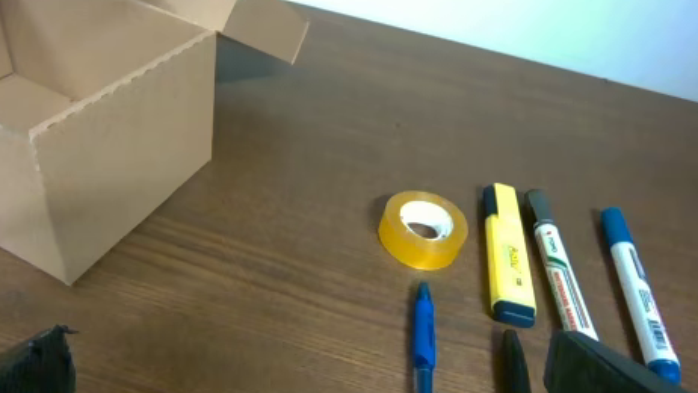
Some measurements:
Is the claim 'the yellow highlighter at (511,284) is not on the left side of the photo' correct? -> Yes.
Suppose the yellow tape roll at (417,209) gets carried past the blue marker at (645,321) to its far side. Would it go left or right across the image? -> Right.
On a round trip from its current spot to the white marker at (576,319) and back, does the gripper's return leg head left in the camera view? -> Yes.
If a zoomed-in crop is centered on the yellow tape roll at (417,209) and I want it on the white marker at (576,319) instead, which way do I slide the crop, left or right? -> Right.
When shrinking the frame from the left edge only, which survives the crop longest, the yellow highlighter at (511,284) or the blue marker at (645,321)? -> The blue marker.
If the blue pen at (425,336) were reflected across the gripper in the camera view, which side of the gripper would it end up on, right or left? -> Left.
